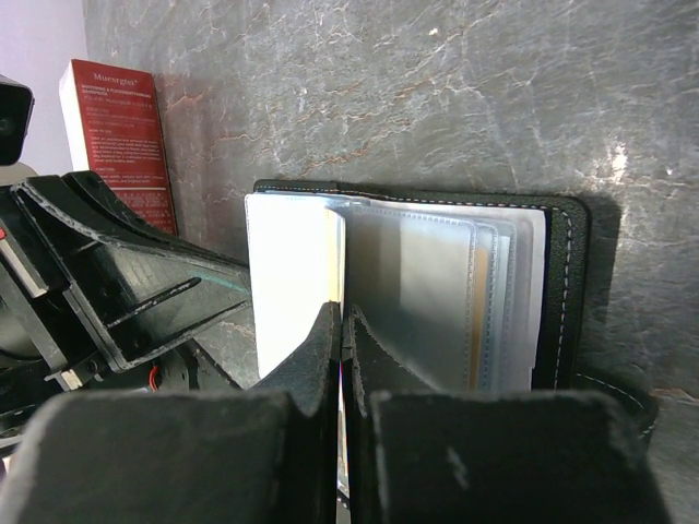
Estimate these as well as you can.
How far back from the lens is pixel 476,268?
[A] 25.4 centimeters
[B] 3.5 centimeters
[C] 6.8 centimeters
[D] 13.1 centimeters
D
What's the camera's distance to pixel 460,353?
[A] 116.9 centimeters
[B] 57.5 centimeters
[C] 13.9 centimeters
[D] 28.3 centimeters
C
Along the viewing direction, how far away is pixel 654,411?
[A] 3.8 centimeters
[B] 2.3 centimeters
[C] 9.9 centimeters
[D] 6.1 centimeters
C
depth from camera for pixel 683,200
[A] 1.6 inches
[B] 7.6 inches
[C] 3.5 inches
C
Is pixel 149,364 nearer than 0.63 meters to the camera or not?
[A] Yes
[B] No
A
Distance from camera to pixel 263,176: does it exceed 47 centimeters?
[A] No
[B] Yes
A
